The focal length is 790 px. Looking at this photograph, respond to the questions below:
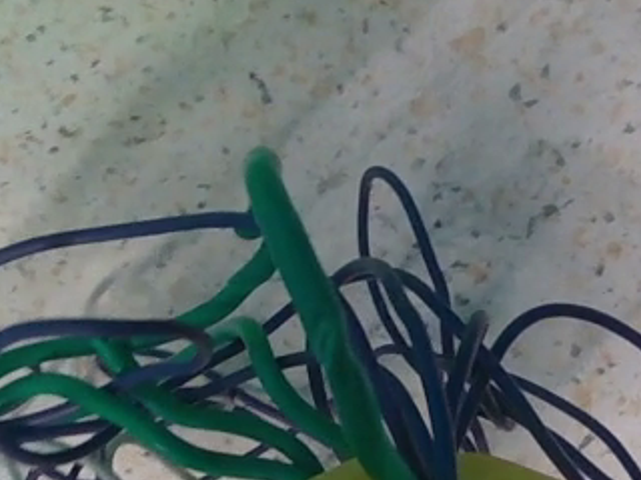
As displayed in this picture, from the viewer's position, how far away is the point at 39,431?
0.150 meters

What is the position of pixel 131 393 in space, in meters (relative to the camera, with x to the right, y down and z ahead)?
(-0.033, 0.027, 0.146)

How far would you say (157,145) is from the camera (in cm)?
17.7

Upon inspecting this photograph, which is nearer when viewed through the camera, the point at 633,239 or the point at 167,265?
the point at 633,239

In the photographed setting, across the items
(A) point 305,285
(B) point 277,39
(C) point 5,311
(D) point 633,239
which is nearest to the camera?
(A) point 305,285

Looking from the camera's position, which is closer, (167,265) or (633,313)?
(633,313)

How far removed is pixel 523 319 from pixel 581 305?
1.2 cm

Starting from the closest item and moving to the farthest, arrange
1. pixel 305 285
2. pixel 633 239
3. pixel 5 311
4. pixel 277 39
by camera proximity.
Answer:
pixel 305 285 < pixel 633 239 < pixel 277 39 < pixel 5 311

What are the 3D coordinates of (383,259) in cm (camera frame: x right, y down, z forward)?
(1.3, 0.4, 16.2)

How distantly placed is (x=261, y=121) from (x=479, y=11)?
51mm

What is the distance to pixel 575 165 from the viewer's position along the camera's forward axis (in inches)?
5.88

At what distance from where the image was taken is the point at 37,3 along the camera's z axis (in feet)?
0.609

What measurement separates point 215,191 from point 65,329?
41 mm

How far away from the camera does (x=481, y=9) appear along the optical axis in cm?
15.4

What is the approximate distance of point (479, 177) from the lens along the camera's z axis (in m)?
0.155

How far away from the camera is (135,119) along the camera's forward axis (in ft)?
0.586

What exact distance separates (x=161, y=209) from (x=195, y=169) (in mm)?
12

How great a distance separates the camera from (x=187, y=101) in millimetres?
175

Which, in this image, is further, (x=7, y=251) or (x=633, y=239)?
(x=7, y=251)

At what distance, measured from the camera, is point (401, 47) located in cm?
15.9

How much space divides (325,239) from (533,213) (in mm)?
44

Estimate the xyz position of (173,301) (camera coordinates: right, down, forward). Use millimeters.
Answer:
(-31, 13, 177)

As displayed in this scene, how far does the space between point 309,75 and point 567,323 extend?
0.074 m
